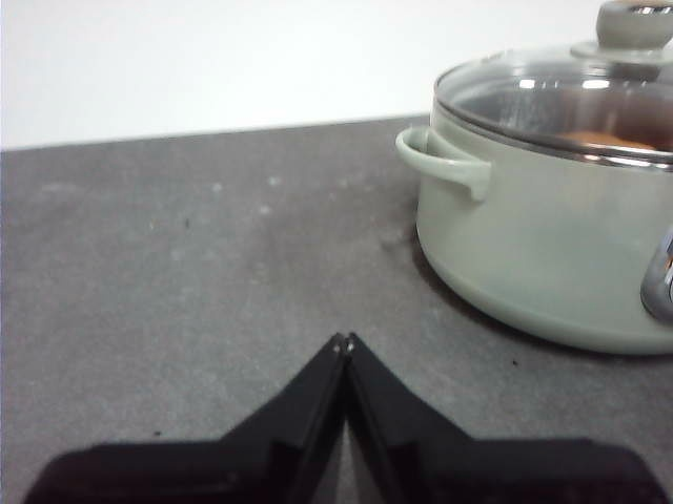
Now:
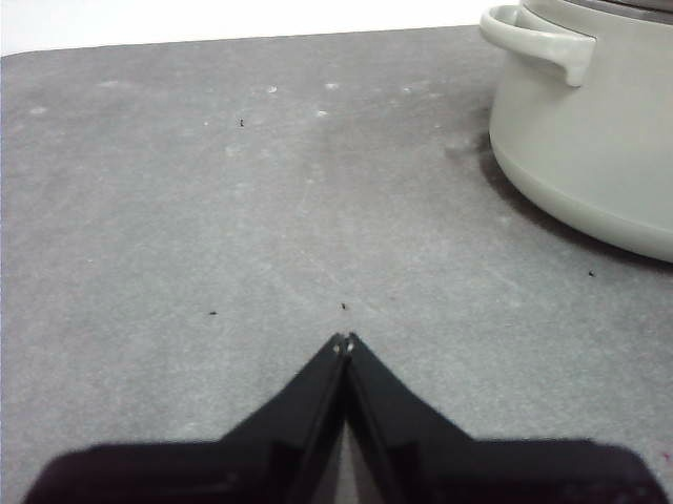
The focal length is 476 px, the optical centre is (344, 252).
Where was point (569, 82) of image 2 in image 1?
[474, 198]
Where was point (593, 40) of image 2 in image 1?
[490, 164]
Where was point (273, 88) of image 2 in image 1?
[219, 186]
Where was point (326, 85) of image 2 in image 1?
[269, 181]
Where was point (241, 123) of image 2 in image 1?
[186, 223]
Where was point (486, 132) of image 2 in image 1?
[415, 228]
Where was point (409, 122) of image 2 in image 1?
[347, 216]
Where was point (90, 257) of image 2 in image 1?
[32, 380]
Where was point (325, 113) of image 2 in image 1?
[268, 210]
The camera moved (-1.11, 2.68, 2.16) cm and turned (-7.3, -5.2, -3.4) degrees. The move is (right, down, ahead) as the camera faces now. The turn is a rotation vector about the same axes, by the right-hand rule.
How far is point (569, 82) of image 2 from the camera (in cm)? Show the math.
In image 1: (474, 198)
Lens distortion: small
Corrected for the turn = (474, 198) rotated by (7.3, 5.2, 3.4) degrees = (530, 142)
Parallax in y = 142 - 82 = 60 px
Pixels from centre = 142 - 252 = -110 px
Depth = (focal length * move down - pixels from centre * move ahead) / parallax = (476 * 2.68 - (-110) * 2.16) / 60 = (1275.68 - (-237.6)) / 60 = 1513.28 / 60 = 25.2 cm
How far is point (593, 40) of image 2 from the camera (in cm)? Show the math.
In image 1: (490, 164)
Lens distortion: small
Corrected for the turn = (490, 164) rotated by (7.3, 5.2, 3.4) degrees = (552, 106)
Parallax in y = 106 - 40 = 66 px
Pixels from centre = 106 - 252 = -146 px
Depth = (focal length * move down - pixels from centre * move ahead) / parallax = (476 * 2.68 - (-146) * 2.16) / 66 = (1275.68 - (-315.36)) / 66 = 1591.04 / 66 = 24.1 cm
